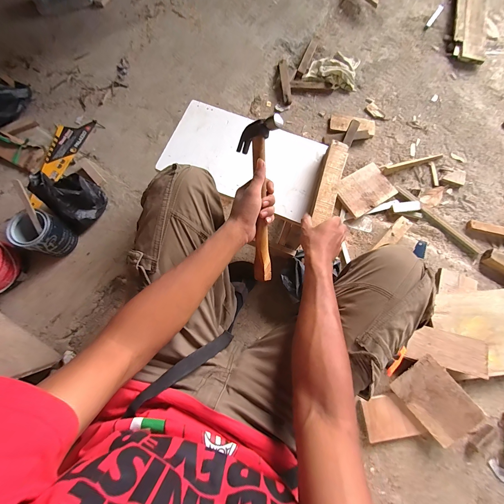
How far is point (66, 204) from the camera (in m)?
0.718
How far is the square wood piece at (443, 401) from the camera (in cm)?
70.9
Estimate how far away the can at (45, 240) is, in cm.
74.1
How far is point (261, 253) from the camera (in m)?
0.460
